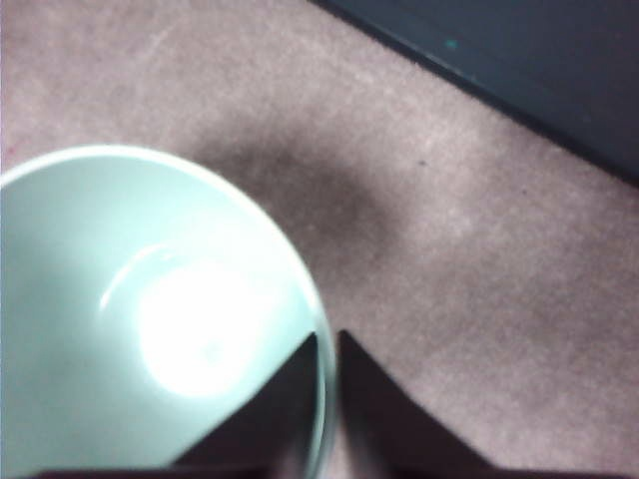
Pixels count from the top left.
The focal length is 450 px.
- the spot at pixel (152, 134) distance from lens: 17 cm
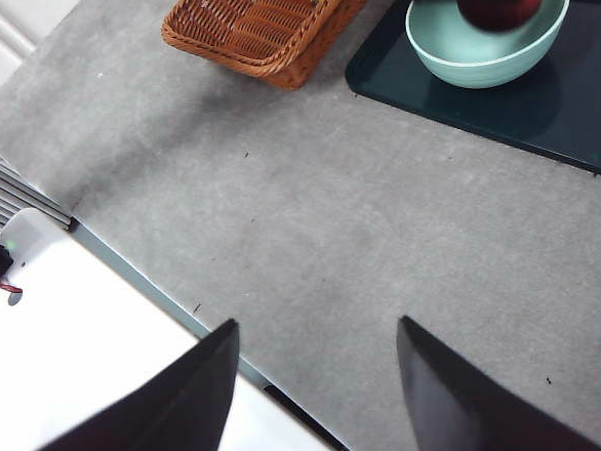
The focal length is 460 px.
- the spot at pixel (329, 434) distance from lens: 33 cm
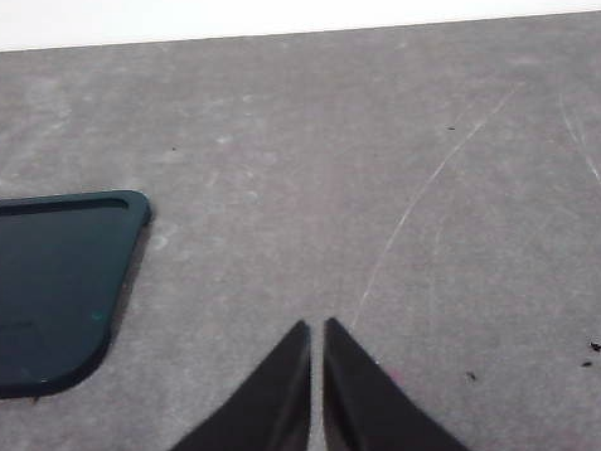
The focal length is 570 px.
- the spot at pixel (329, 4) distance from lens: 66 cm
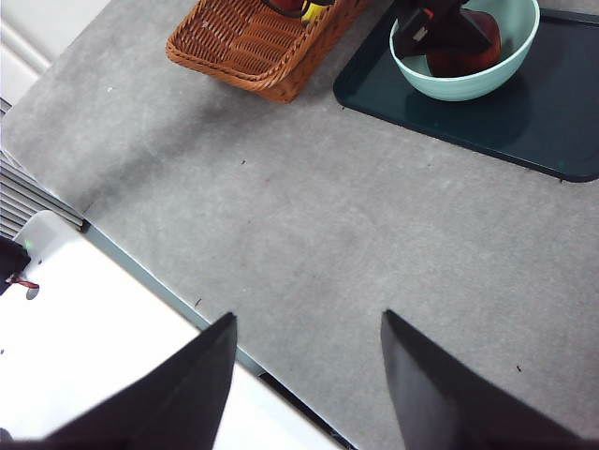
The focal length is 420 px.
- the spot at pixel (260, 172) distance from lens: 45 cm
